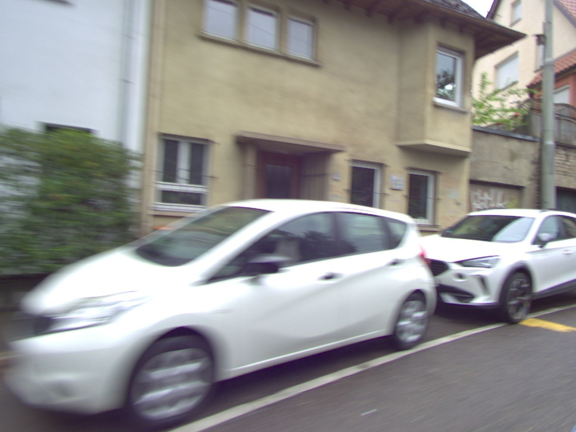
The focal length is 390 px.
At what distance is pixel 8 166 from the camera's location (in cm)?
523

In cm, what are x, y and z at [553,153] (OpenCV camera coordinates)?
(803, -182, 1155)

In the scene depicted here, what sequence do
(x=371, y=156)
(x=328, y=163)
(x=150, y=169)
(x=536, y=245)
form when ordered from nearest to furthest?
(x=536, y=245), (x=150, y=169), (x=328, y=163), (x=371, y=156)

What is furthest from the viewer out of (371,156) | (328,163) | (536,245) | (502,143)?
(502,143)

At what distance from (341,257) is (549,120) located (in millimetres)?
10852

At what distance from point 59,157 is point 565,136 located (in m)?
14.5

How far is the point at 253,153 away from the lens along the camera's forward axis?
7.47 meters

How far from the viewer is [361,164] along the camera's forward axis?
906 cm

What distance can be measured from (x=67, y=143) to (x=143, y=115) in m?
2.15

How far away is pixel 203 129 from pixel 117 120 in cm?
150

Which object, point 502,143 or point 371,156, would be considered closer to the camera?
point 371,156

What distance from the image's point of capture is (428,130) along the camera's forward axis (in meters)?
8.95

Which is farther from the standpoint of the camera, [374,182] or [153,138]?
[374,182]

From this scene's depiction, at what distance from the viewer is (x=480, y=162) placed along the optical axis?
35.9 feet

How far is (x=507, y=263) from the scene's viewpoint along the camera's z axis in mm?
5001

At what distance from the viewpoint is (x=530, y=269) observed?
5319 millimetres

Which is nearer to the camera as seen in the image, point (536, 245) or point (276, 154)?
point (536, 245)

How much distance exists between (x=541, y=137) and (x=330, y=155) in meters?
7.91

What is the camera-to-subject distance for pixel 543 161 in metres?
11.9

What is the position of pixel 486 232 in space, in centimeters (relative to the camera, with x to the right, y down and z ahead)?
(372, 29, 721)

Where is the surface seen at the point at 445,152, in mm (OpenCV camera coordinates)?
(3998, -1570, 9778)

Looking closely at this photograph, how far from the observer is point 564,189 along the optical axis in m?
12.8

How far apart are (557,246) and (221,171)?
5.78m
